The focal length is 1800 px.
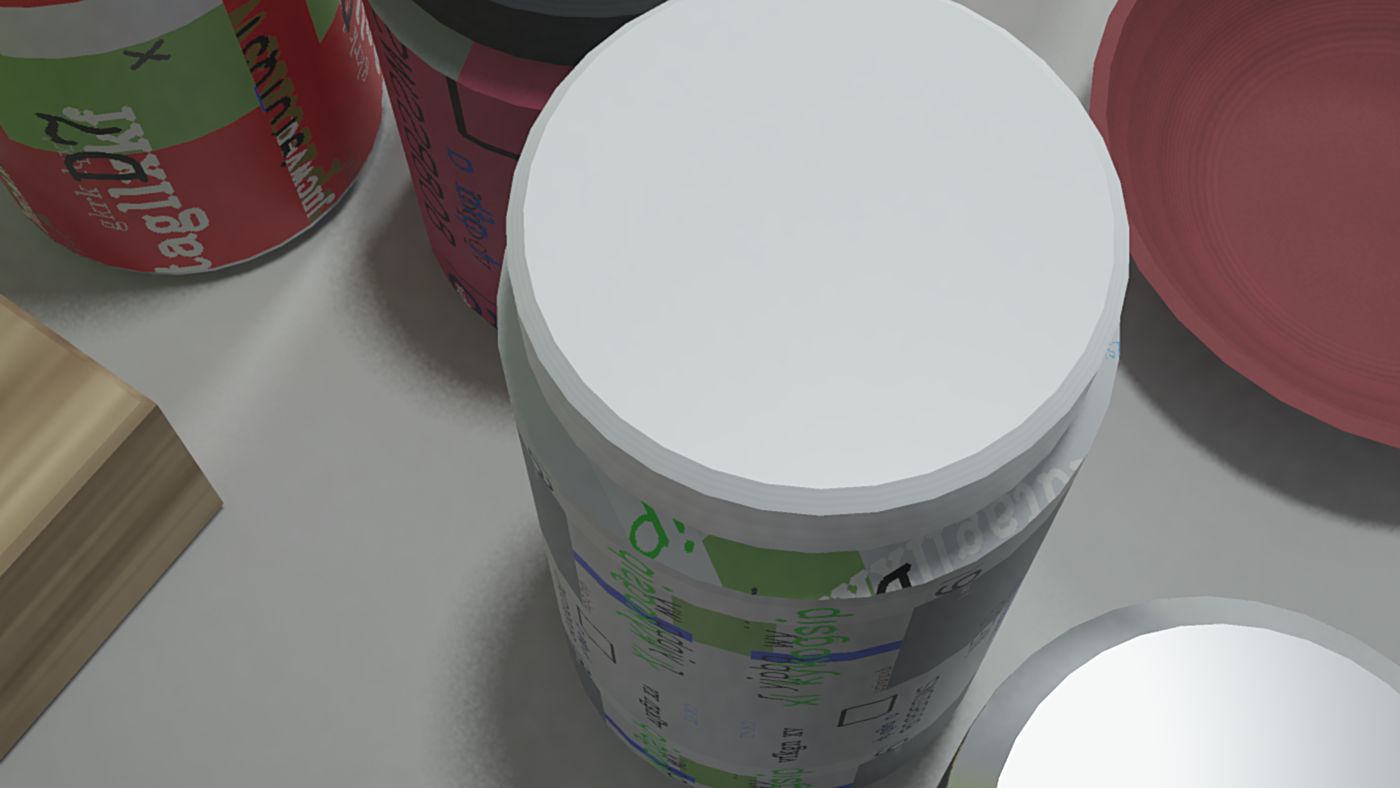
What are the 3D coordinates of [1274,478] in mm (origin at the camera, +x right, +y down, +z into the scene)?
(101, 15, 316)

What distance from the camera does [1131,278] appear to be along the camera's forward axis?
33.2 centimetres

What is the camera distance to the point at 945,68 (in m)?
0.195

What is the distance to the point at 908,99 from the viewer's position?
0.193 meters

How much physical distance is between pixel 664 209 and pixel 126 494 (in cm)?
13.2

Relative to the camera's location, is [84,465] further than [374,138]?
No

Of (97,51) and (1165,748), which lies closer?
(1165,748)

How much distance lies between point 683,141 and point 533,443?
0.121 ft

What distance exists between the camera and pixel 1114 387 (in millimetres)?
323

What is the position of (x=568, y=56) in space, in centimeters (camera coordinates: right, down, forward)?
(-1.7, -4.5, 23.9)

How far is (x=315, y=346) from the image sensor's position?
0.327 metres

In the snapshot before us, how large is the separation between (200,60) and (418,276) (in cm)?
6.8

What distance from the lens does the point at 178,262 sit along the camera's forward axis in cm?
32.4

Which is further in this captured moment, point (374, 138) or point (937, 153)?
point (374, 138)

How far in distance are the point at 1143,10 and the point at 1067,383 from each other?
0.170m

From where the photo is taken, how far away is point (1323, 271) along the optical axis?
0.328 metres

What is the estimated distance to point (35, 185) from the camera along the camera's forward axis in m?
0.306

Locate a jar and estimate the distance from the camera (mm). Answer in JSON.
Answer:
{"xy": [803, 368], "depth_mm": 180}
